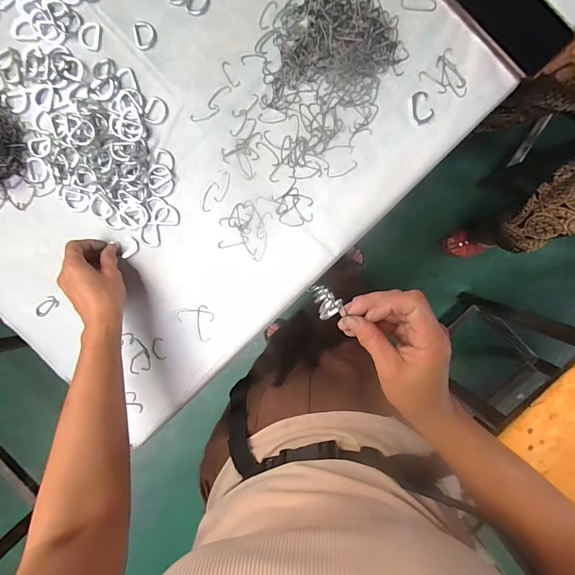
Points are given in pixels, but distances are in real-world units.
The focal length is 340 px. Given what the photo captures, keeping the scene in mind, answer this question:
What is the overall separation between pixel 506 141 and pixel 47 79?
3.847 ft

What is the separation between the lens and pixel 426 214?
4.034 feet

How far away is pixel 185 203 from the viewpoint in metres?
0.456

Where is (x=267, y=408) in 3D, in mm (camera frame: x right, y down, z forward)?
(-23, 141, 400)

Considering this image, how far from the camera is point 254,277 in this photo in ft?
1.515

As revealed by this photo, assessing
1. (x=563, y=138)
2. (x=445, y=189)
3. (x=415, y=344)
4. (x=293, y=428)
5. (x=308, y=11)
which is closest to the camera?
(x=415, y=344)

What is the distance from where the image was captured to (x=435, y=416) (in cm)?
27.5

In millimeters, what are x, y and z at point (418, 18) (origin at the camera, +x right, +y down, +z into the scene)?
(163, -334, 427)

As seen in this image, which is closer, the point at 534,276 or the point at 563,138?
the point at 563,138

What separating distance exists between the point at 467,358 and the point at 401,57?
3.351 feet

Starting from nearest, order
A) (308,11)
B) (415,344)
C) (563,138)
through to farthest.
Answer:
(415,344), (308,11), (563,138)

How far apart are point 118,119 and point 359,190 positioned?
1.060 ft

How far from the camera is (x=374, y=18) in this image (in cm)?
41.0

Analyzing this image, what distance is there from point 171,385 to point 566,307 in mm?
1432

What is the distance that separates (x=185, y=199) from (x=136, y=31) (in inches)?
8.70

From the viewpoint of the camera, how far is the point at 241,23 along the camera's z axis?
0.436 metres

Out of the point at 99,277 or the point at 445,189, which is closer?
the point at 99,277

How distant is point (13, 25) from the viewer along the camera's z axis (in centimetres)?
44.2

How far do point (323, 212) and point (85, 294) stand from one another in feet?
0.980

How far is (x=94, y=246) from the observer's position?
1.432 feet

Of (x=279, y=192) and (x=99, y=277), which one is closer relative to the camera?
(x=99, y=277)

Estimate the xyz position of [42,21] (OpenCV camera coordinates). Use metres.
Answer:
(-0.312, -0.338, 0.437)

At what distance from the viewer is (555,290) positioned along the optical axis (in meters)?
1.235
